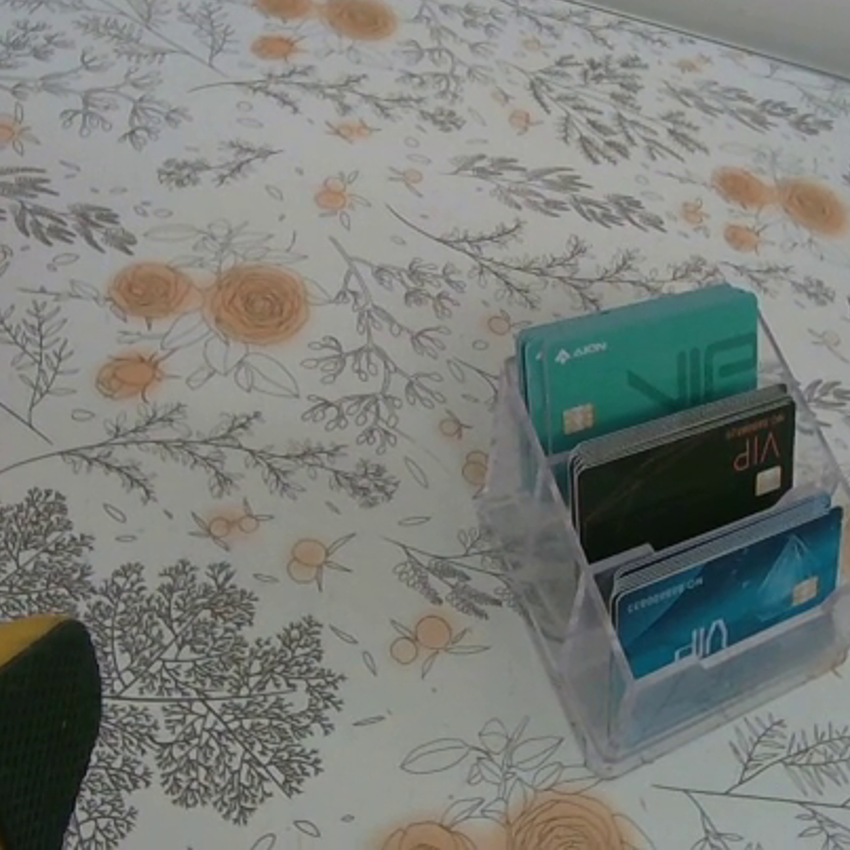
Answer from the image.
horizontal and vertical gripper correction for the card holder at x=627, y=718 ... right: 1.6 inches, then down: 4.9 inches
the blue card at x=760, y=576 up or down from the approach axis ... down
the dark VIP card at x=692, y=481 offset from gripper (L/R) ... right: 2.6 inches
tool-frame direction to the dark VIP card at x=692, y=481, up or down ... down
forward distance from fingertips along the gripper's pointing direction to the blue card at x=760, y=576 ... 5.3 inches
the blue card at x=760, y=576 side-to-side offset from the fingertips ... right: 3.4 inches
